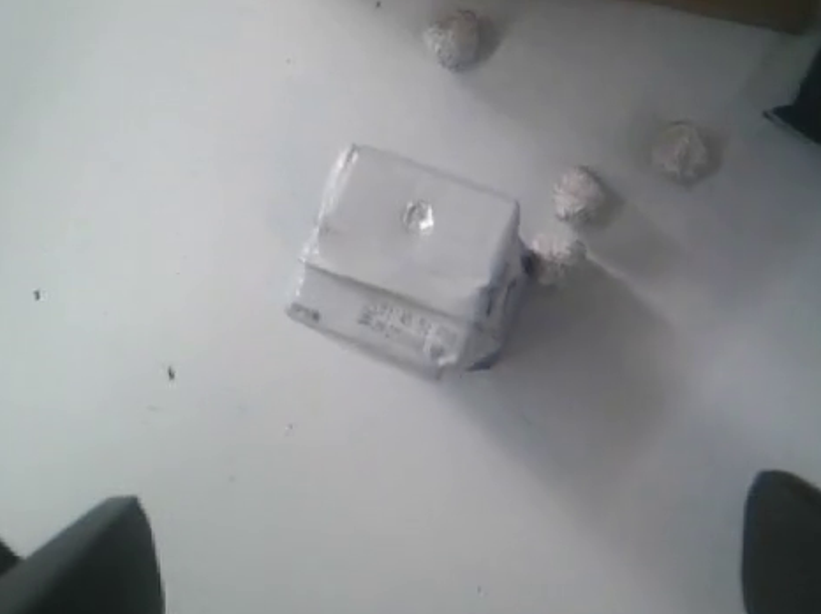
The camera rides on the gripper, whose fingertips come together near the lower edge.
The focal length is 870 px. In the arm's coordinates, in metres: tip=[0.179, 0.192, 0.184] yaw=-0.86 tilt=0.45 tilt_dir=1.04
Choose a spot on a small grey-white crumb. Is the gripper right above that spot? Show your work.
Small grey-white crumb: pixel (455, 36)
Spot straight below the gripper: (503, 482)
Offset right in the picture ≈ -0.019 m
Offset up in the picture ≈ 0.155 m
Picture right, in the arm's axes = (cos(yaw), sin(yaw)) = (cos(-0.86), sin(-0.86)) = (0.652, -0.758)
Picture up, in the arm's axes = (-sin(yaw), cos(yaw)) = (0.758, 0.652)
Move = offset right * picture right + offset up * picture up = -0.019 * (0.652, -0.758) + 0.155 * (0.758, 0.652) = (0.105, 0.115) m
New position = tip + move = (0.179, 0.192) + (0.105, 0.115) = (0.284, 0.307) m
Distance to move = sqrt(0.105^2 + 0.115^2) = 0.156 m
Lined up (within 0.02 m)? 0.156 >= 0.02, so no
